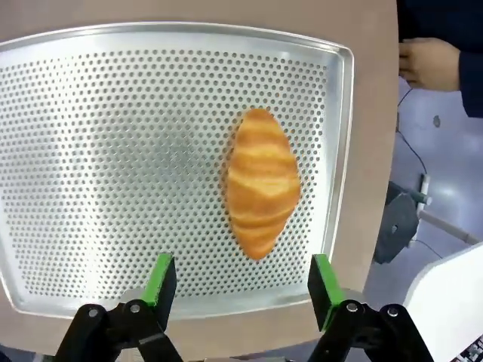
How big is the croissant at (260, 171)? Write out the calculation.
Real size ≈ 14.0 cm
Endpoints: (257, 108), (266, 255)
Size in pixels = √((266 − 257)² + (255 − 108)²) = 147 px
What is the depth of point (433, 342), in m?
0.537
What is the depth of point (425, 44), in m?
0.321
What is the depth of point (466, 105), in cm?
30.8
